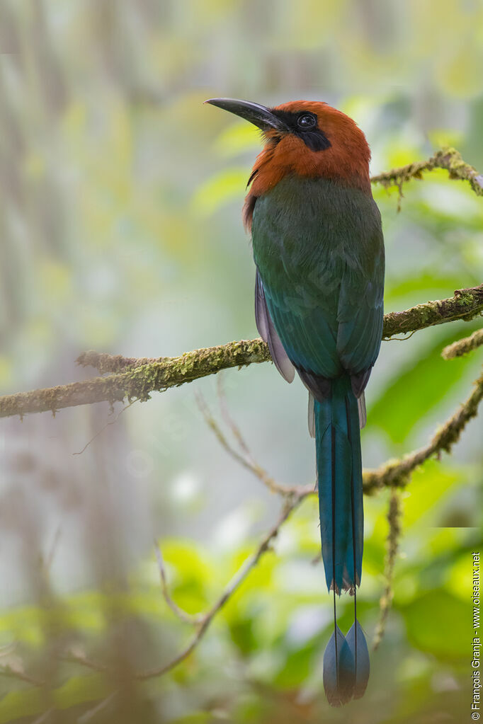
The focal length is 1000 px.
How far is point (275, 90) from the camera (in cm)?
92.2
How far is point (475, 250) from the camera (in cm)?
77.7
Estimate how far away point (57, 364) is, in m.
0.815
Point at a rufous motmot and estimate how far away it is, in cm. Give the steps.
Location: (324, 319)
Edge pixels: (302, 102), (354, 697)
Span in the image = sqrt((354 - 302)**2 + (697 - 102)**2) = 597 px
True span ~ 39.0 cm
Depth = focal length * true span / span in the image = 1000 * 39.0 / 597 = 65.3 cm
